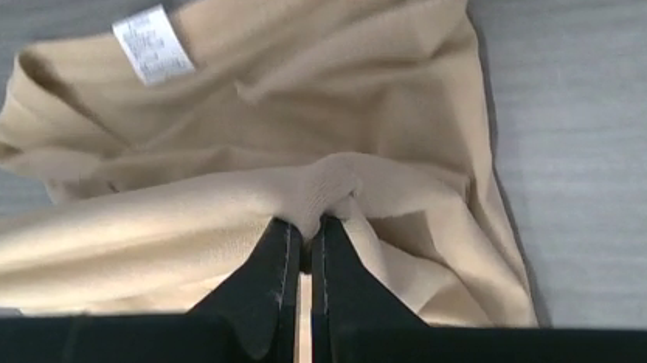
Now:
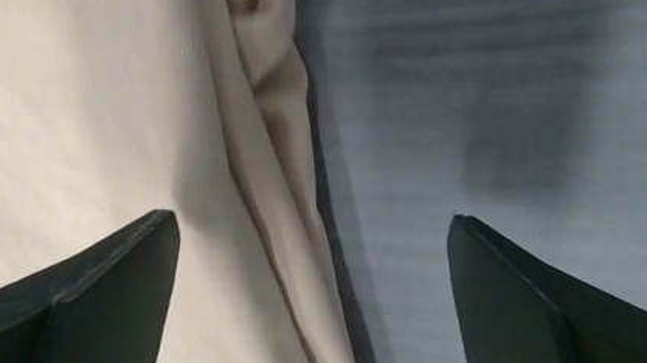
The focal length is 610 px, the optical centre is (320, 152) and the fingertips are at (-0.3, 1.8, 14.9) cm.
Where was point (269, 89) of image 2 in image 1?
[443, 53]
